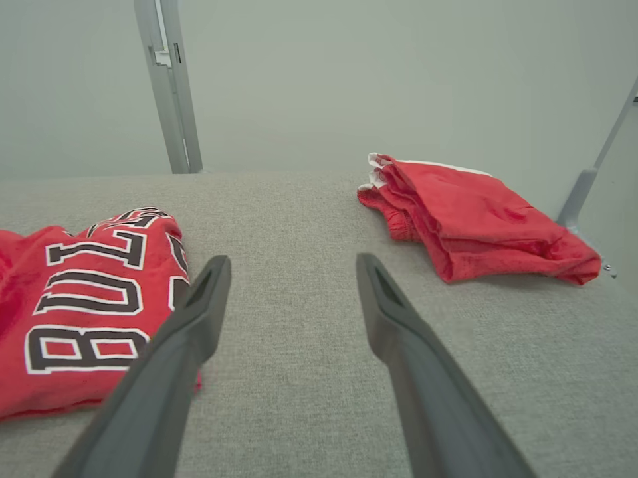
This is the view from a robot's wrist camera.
The extra depth of the point at (x=127, y=204) over the point at (x=489, y=248) is 6 centimeters.
Judging by eye, the point at (x=511, y=147) is 78 centimeters from the camera.
Relative to the camera, the point at (x=490, y=232) sits at a depth of 26 centimeters.
The point at (x=312, y=93) is at a depth of 63 centimeters.
